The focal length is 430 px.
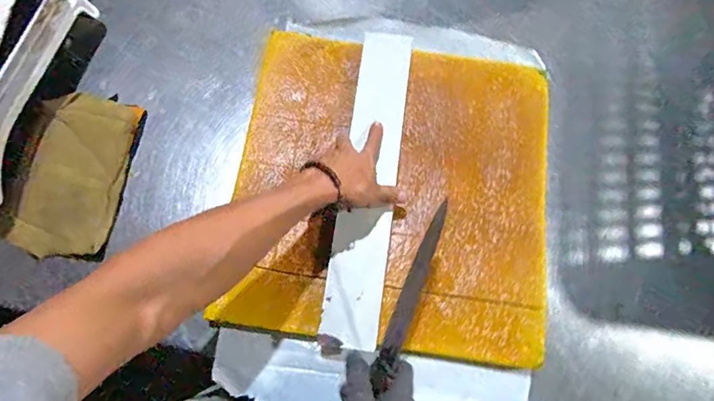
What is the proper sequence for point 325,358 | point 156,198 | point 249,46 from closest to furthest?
point 325,358 < point 156,198 < point 249,46

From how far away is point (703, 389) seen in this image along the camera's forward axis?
55.2cm

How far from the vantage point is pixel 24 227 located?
0.59 m

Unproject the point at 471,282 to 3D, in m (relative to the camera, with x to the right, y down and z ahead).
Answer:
(0.148, 0.106, 0.556)

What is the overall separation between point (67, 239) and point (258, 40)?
409mm

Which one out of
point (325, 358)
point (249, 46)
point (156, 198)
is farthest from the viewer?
point (249, 46)

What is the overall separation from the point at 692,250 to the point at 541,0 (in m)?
0.47

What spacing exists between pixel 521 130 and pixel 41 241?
686 millimetres

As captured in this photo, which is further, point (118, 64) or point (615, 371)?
point (118, 64)

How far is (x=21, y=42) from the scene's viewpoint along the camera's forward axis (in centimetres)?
55.1

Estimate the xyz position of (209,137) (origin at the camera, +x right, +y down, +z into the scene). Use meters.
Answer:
(-0.221, -0.094, 0.642)

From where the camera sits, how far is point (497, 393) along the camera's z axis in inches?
21.77

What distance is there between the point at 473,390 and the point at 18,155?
695 mm

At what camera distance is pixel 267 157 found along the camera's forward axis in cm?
60.5

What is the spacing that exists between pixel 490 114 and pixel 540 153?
90 mm

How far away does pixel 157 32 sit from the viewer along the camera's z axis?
2.266 ft

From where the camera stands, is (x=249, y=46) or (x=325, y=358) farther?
(x=249, y=46)

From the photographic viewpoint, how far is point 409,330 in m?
0.54

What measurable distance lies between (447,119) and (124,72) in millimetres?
499

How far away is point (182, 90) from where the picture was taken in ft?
2.19

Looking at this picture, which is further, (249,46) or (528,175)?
(249,46)

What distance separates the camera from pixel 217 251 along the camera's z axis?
1.196 feet

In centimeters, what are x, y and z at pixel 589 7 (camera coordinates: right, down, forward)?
(39.9, -33.2, 74.0)
